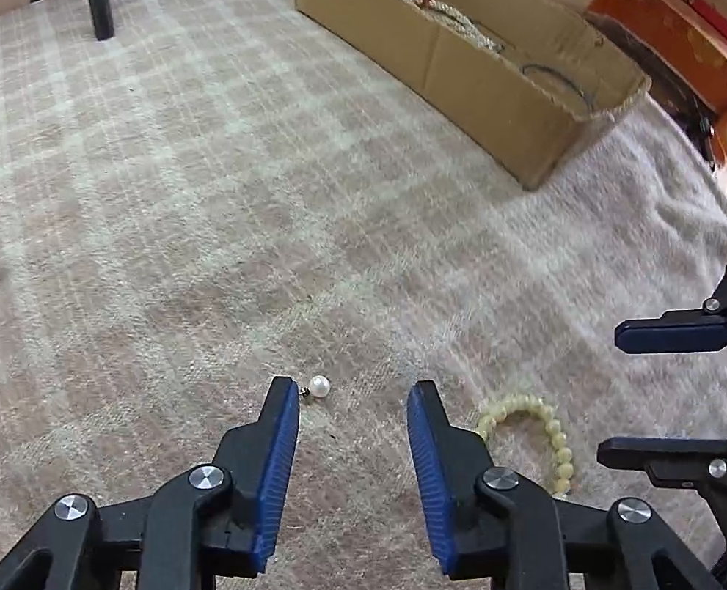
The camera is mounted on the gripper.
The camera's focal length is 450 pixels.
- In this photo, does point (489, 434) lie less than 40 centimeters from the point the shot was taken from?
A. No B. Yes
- B
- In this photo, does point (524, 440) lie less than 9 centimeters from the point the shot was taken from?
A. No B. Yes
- A
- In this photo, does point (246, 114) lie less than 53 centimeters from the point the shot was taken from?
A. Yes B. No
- A
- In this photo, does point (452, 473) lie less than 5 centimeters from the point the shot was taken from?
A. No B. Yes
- A
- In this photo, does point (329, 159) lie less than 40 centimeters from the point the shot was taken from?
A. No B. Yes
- B
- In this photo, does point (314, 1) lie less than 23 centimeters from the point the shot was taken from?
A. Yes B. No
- B
